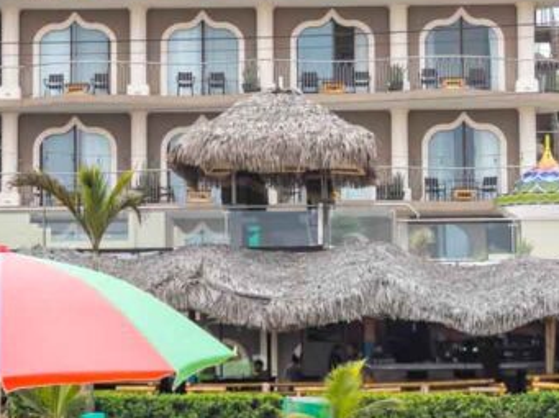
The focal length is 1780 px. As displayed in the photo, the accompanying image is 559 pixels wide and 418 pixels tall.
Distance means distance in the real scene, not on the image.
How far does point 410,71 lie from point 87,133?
8521 mm

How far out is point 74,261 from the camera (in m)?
26.2

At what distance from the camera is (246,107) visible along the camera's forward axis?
29069mm

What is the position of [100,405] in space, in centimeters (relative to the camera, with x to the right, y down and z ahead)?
(-246, 270, 2445)

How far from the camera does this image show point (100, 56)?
1821 inches

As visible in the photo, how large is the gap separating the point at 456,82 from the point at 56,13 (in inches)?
416

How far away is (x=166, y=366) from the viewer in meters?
8.44

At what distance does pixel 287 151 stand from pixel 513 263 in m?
3.98

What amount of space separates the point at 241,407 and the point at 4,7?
2375 centimetres

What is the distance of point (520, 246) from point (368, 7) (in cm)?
1660

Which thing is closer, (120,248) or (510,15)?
(120,248)

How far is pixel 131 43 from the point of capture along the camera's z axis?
4590cm

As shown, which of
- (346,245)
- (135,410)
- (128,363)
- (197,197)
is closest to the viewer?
(128,363)

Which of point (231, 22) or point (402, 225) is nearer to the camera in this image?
point (402, 225)

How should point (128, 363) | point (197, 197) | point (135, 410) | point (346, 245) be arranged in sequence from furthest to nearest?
point (197, 197)
point (346, 245)
point (135, 410)
point (128, 363)

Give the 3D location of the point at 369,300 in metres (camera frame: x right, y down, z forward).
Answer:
(1.28, 1.30, 25.23)

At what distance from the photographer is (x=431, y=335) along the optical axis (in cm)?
2946

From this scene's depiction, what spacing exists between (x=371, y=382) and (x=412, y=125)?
750 inches

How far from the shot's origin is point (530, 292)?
25.4 meters

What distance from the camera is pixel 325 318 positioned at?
25312mm

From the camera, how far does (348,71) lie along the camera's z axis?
151 feet

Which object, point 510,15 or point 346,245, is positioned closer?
point 346,245

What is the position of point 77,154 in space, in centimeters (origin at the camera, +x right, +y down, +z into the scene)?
(-523, -140, 4607)
